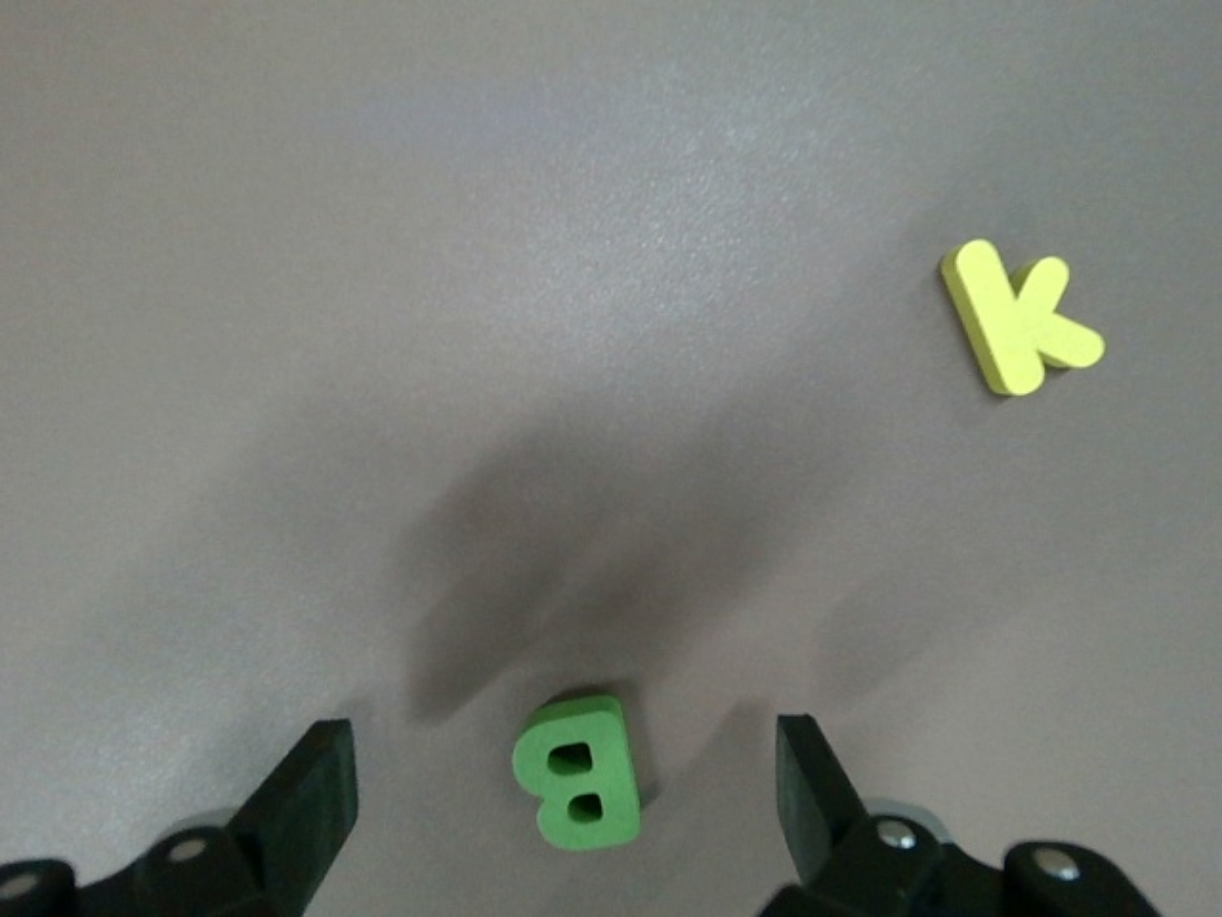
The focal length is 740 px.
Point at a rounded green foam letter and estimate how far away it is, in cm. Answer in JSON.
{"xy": [569, 753], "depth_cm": 16.5}
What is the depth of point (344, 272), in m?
0.154
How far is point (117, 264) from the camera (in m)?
0.153
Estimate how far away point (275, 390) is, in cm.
15.6
